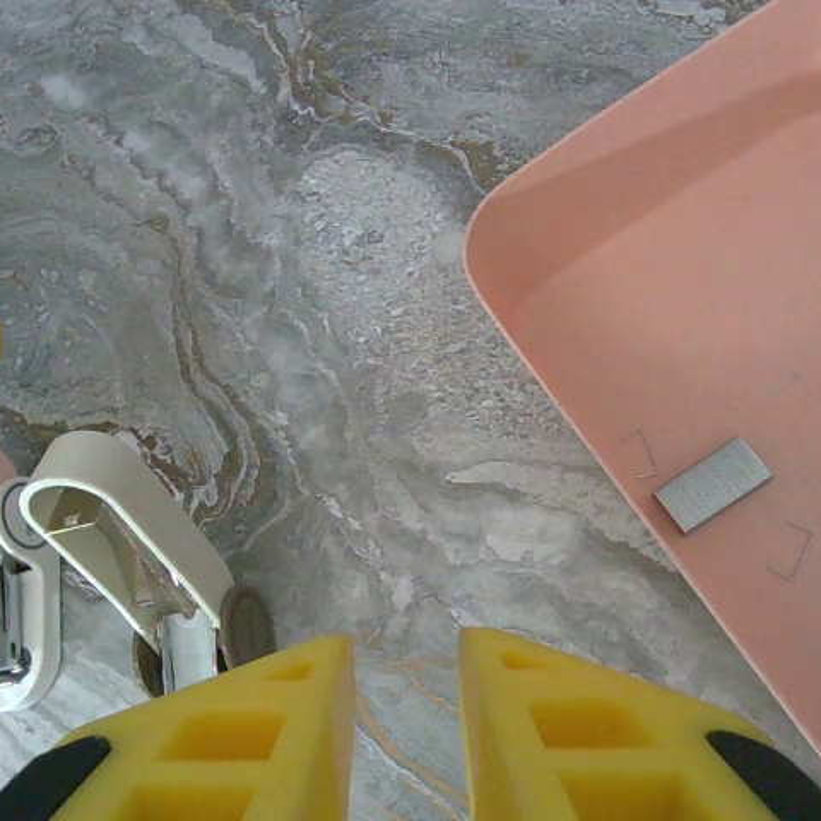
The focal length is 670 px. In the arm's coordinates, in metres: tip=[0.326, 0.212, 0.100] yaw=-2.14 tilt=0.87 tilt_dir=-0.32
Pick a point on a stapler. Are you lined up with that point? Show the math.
Stapler: pixel (106, 531)
Where the gripper would land if lowered vertically: (497, 673)
Error right in the image ≈ -0.075 m
Error up in the image ≈ 0.029 m
Image right, in the arm's axes = (cos(yaw), sin(yaw)) = (cos(-2.14), sin(-2.14)) = (-0.539, -0.842)
Image up, in the arm's axes = (-sin(yaw), cos(yaw)) = (0.842, -0.539)
Move = error right × image right + error up × image up = -0.075 × (-0.539, -0.842) + 0.029 × (0.842, -0.539) = (0.065, 0.048) m
Target = tip + move = (0.326, 0.212) + (0.065, 0.048) = (0.391, 0.260) m
Distance to move = √(0.065² + 0.048²) = 0.081 m
Lined up (within 0.02 m)? 0.081 ≥ 0.02, so no
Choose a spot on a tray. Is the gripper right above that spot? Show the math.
Tray: pixel (568, 189)
Where the gripper would land if lowered vertically: (497, 673)
Error right in the image ≈ 0.032 m
Error up in the image ≈ 0.114 m
Image right, in the arm's axes = (cos(yaw), sin(yaw)) = (cos(-2.14), sin(-2.14)) = (-0.539, -0.842)
Image up, in the arm's axes = (-sin(yaw), cos(yaw)) = (0.842, -0.539)
Move = error right × image right + error up × image up = 0.032 × (-0.539, -0.842) + 0.114 × (0.842, -0.539) = (0.079, -0.088) m
Target = tip + move = (0.326, 0.212) + (0.079, -0.088) = (0.405, 0.124) m
Distance to move = √(0.079² + (-0.088)²) = 0.118 m
Lined up (within 0.02 m)? 0.118 ≥ 0.02, so no
